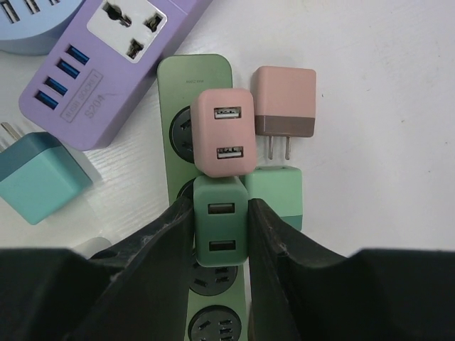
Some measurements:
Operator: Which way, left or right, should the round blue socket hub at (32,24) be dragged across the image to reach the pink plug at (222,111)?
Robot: right
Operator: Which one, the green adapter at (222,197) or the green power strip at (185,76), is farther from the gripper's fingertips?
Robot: green power strip
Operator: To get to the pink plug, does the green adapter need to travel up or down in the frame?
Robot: up
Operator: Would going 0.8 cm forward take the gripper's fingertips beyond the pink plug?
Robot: Nope
